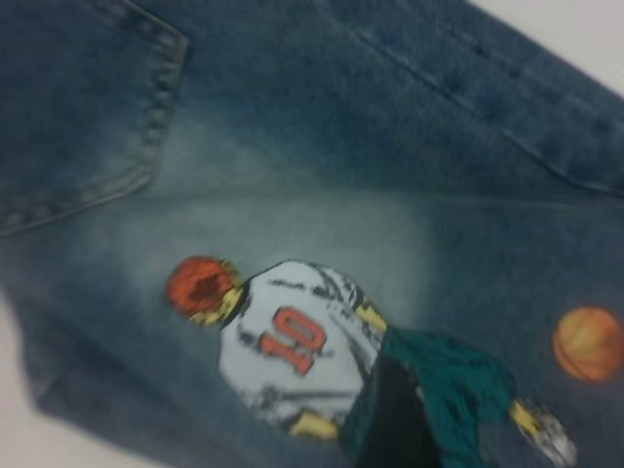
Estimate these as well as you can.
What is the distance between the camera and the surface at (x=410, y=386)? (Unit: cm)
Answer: 11.1 centimeters
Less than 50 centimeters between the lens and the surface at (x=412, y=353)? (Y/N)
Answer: Y
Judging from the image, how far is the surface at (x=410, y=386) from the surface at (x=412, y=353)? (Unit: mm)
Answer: 103 millimeters
